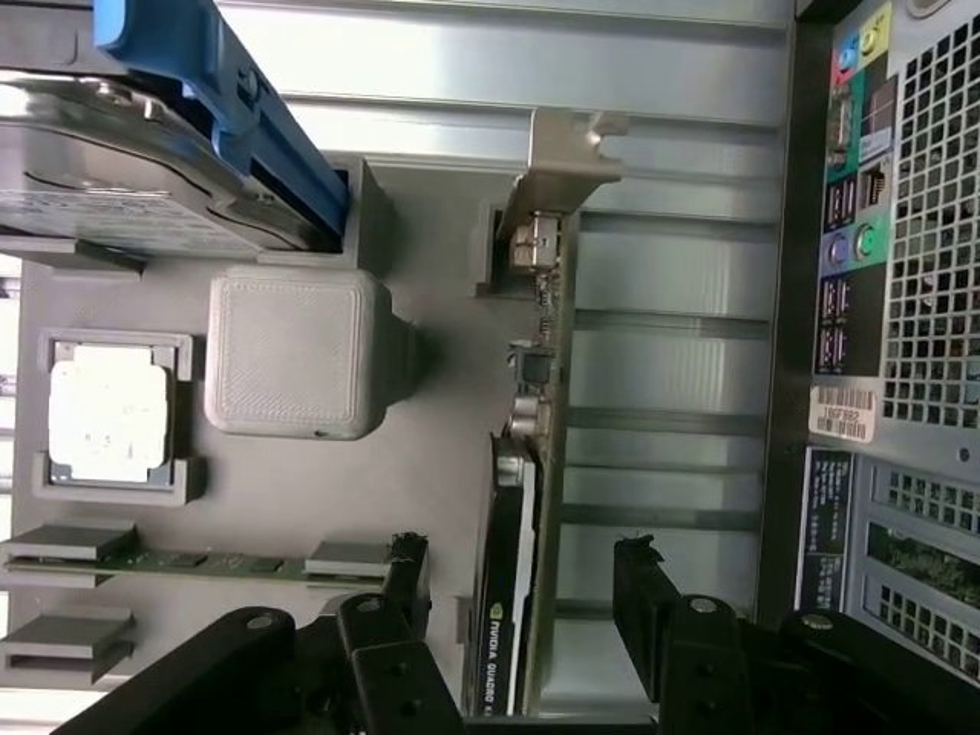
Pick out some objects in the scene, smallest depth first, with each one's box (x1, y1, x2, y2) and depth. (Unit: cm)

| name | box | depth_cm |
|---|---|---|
| hard drive | [0, 70, 332, 260] | 11.4 |
| gray plastic holder tray | [0, 606, 135, 689] | 21.6 |
| gray plastic holder tray | [32, 329, 205, 507] | 22.5 |

